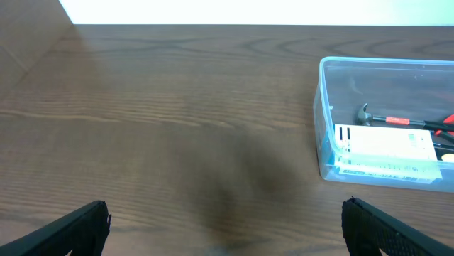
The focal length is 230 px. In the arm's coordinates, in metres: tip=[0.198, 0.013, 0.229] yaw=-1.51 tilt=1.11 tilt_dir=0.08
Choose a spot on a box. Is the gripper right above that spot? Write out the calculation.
Box: pixel (404, 86)
Going straight down, the gripper lands: below the picture
Offset right in the picture ≈ 0.296 m
Offset up in the picture ≈ 0.267 m
Picture right, in the arm's axes = (cos(yaw), sin(yaw)) = (cos(-1.51), sin(-1.51)) = (0.061, -0.998)
Picture up, in the arm's axes = (-sin(yaw), cos(yaw)) = (0.998, 0.061)
Move = offset right × picture right + offset up × picture up = 0.296 × (0.061, -0.998) + 0.267 × (0.998, 0.061) = (0.285, -0.279) m
Target = tip + move = (0.198, 0.013) + (0.285, -0.279) = (0.483, -0.266) m
Length of the move = √(0.285² + (-0.279)²) = 0.399 m
Lined up (within 0.02 m)? 0.399 ≥ 0.02, so no
